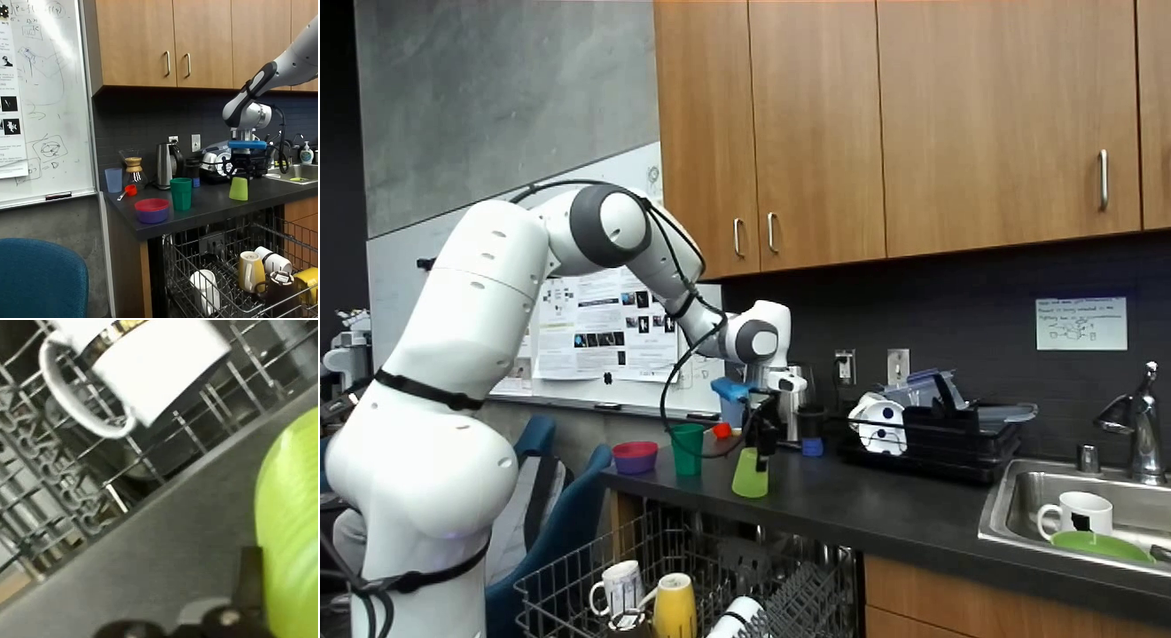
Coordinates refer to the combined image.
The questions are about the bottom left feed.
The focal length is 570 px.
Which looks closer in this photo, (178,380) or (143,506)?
(143,506)

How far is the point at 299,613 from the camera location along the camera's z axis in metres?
0.131

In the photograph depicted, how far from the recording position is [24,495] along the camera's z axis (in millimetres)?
393

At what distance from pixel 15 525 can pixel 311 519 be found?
0.310 meters

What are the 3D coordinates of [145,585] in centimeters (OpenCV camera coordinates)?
(-0.5, 4.2, 22.9)

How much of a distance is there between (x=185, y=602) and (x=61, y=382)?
28.4 cm

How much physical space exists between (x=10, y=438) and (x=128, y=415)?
0.107 m

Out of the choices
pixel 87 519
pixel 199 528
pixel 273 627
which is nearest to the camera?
pixel 273 627

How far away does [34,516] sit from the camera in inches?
15.80

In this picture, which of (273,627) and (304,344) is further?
(304,344)

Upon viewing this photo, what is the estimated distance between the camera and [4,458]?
1.299 feet

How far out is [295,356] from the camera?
18.07 inches

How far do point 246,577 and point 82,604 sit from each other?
111mm

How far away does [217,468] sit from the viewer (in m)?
0.218

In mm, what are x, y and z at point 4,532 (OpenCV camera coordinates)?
(-102, 37, 413)

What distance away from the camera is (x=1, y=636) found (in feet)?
0.786

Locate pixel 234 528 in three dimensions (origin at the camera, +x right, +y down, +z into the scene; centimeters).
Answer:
(2.9, 1.9, 22.1)

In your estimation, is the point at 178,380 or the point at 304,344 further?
the point at 304,344

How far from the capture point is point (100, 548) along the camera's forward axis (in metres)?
0.229

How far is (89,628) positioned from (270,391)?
0.946 ft

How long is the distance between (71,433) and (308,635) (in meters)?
0.398

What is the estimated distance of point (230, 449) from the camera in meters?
0.217

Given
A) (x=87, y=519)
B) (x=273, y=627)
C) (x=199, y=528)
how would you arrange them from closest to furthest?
(x=273, y=627)
(x=199, y=528)
(x=87, y=519)
